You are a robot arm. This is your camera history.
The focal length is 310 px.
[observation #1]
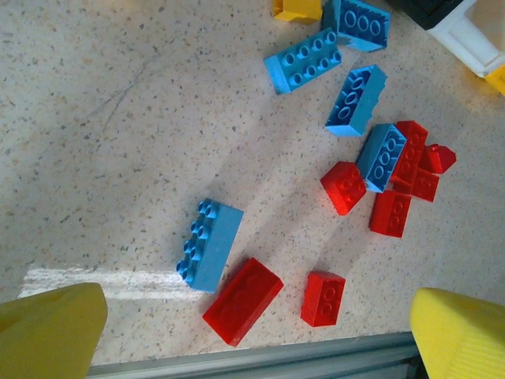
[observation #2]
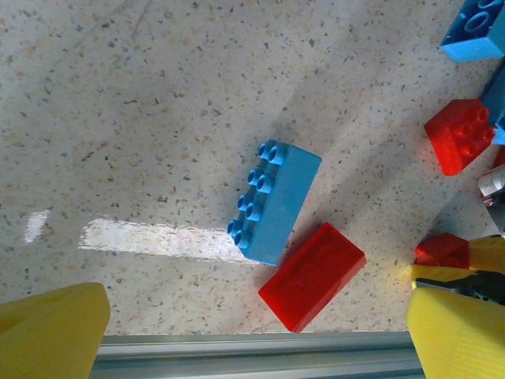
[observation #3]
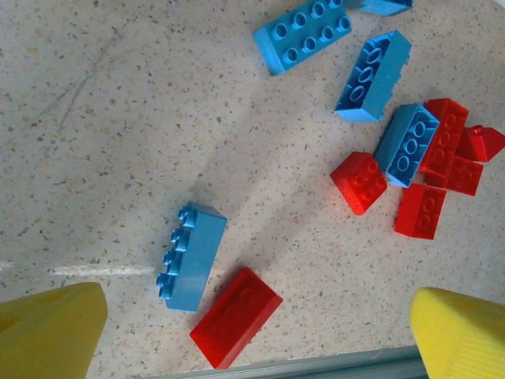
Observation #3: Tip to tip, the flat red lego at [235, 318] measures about 6.3 cm.
